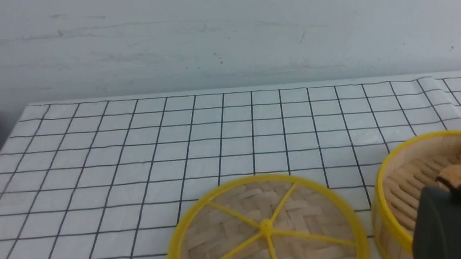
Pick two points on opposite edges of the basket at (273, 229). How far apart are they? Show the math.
Actual size ≈ 21.5 cm
Edges: (177, 227), (363, 227)
Size in pixels = 363 - 177 = 186 px
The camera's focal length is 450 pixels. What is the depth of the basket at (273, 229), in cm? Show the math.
Depth = focal length · actual size / size in pixels = 450 · 21.5 / 186 = 52.0 cm
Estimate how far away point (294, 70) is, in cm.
80.4
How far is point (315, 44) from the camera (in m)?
0.776
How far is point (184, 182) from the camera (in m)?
0.612
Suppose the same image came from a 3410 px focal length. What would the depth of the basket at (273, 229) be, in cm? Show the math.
Depth = focal length · actual size / size in pixels = 3410 · 21.5 / 186 = 394.2 cm
